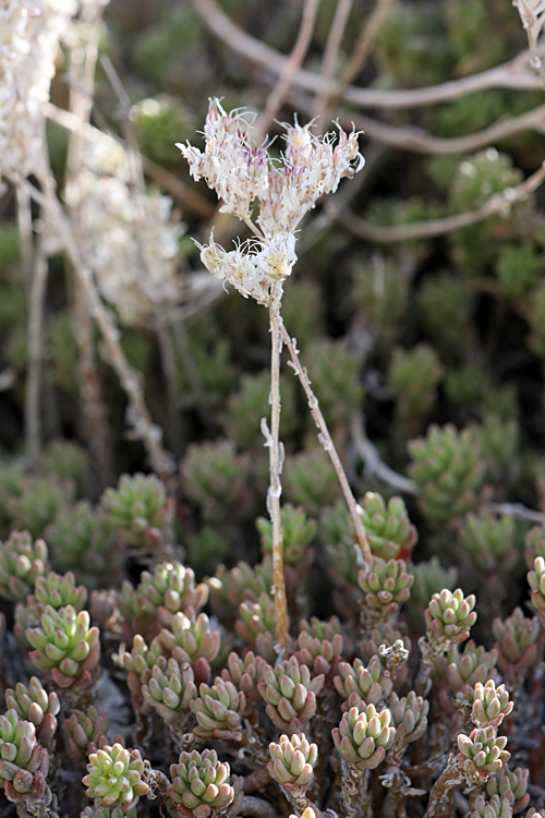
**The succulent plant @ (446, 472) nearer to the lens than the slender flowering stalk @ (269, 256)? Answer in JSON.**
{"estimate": false}

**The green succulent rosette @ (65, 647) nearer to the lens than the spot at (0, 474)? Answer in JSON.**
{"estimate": true}

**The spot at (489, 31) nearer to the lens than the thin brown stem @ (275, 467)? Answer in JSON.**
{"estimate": false}

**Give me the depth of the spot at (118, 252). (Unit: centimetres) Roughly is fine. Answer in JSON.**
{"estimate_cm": 33}

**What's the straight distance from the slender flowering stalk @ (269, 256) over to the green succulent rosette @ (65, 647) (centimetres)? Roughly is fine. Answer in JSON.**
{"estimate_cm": 8}

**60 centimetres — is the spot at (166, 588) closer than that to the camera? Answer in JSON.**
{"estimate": true}

